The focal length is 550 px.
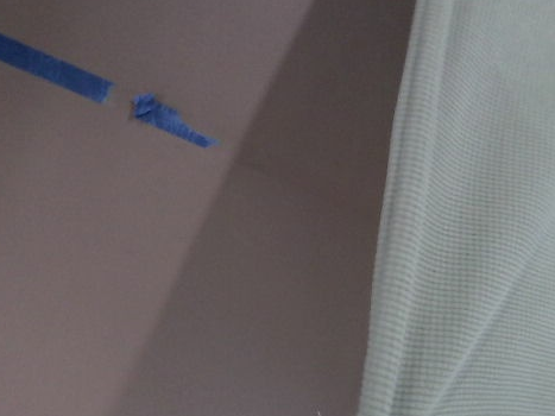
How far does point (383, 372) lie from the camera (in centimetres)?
15.5

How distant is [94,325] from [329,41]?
0.534ft

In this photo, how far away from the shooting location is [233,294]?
0.25m

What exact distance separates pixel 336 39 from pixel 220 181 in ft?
0.26

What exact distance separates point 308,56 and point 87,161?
0.10m

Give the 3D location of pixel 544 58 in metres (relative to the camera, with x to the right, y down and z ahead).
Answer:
(0.118, -0.066, 0.239)

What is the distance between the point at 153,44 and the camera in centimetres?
23.7

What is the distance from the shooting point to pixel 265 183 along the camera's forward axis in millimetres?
249

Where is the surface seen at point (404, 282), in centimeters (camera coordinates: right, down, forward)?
(3.8, 2.2, 16.5)

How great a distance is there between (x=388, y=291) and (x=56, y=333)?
15.8cm

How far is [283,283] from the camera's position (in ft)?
0.84

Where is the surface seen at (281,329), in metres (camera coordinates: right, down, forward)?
(0.002, 0.057, 0.258)

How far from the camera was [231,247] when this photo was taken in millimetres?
251

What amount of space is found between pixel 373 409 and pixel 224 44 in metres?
0.16

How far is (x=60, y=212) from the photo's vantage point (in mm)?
242

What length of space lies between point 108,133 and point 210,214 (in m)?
0.06

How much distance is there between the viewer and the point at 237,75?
24.2 centimetres

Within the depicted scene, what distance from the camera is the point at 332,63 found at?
0.24m
